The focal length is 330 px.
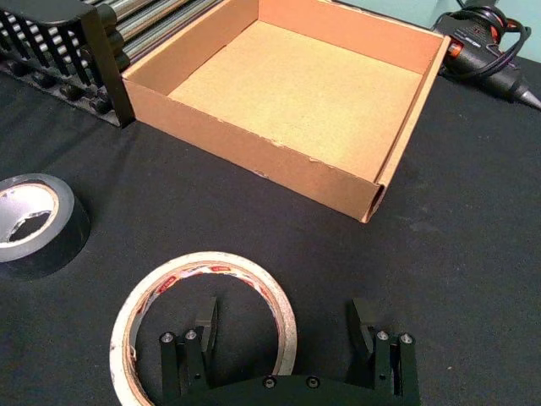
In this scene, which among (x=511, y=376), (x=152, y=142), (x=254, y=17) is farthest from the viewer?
(x=254, y=17)

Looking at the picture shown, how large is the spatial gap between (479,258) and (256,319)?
0.145 m

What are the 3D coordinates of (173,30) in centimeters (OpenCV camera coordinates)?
(-8.0, -14.3, 26.7)

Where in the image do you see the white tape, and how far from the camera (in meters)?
[212,261], 0.192 meters

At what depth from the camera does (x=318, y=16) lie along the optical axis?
1.083 ft

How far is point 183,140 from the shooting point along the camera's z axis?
0.254 m

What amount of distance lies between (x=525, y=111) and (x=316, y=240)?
0.793 ft

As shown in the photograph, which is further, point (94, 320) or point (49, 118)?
point (49, 118)

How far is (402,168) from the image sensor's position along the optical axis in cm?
24.9

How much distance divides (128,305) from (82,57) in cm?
16.2

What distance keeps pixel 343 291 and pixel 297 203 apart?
0.066 m

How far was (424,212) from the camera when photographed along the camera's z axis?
0.742 ft

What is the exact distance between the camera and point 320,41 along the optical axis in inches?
13.56

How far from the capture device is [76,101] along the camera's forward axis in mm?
269

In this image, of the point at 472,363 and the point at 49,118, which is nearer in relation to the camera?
the point at 472,363

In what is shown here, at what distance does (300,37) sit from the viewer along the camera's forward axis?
0.348 m

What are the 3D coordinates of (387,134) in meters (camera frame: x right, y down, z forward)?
(0.092, -0.059, 0.267)

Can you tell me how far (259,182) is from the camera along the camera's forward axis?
23.4cm
